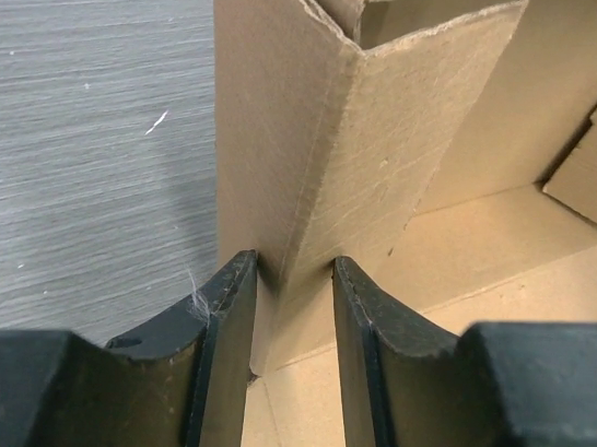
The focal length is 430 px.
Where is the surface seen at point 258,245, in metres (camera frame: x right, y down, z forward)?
(-0.014, 0.008, 0.151)

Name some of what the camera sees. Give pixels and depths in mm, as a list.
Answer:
- folded-over wall (318, 165): 102 mm

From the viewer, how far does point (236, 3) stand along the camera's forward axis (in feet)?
0.343

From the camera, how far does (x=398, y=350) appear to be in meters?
0.067

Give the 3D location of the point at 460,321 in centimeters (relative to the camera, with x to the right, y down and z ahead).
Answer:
(10.2, 6.2, 27.0)

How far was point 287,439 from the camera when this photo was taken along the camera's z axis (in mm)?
232

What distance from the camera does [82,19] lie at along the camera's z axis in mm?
315

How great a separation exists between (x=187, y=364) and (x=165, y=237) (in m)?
0.223

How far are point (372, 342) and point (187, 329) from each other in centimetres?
3.5

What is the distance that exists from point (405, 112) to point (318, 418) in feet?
0.627

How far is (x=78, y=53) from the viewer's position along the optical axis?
1.001ft

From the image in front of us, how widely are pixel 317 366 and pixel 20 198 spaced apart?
0.210 meters

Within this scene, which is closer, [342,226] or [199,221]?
[342,226]

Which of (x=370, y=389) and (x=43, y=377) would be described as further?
(x=370, y=389)

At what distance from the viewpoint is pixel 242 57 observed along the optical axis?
11.3cm

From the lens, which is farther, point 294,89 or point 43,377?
point 294,89

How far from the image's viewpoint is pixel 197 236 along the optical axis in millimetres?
283

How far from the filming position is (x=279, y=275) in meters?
0.143
